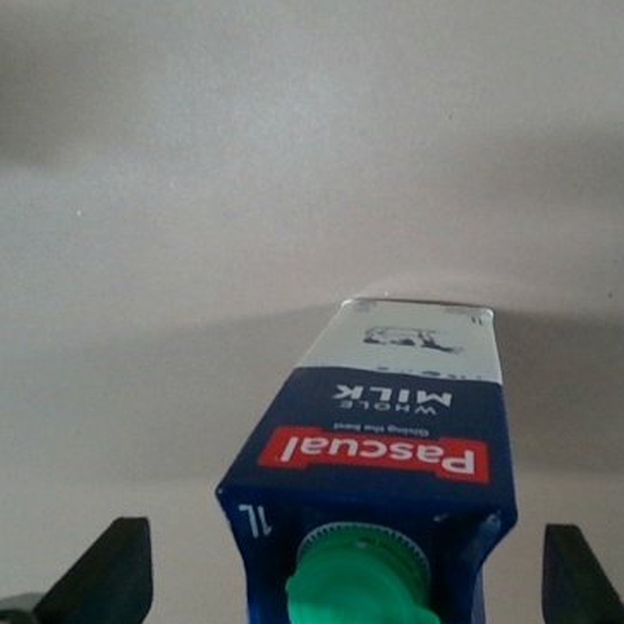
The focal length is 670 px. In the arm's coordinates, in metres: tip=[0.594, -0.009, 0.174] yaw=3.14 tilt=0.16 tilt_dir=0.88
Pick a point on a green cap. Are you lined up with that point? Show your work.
Green cap: at (356, 592)
Going straight down, the gripper lands at: (348, 560)
Gap right in the picture ~ 0.005 m
Gap up in the picture ~ 0.005 m (as if seen from straight overhead; perspective puts the point's pixel below the landing spot)
Picture right, in the arm's axes = (cos(yaw), sin(yaw)) = (cos(3.14), sin(3.14)) = (-1.000, 0.002)
Picture up, in the arm's axes = (-sin(yaw), cos(yaw)) = (-0.002, -1.000)
Move = gap right * picture right + gap up * picture up = 0.005 * (-1.000, 0.002) + 0.005 * (-0.002, -1.000) = (-0.005, -0.005) m
Goal = tip + move = (0.594, -0.009) + (-0.005, -0.005) = (0.589, -0.014) m
Distance to move = sqrt((-0.005)**2 + (-0.005)**2) = 0.007 m
Lined up (within 0.02 m)? 0.007 < 0.02, so yes
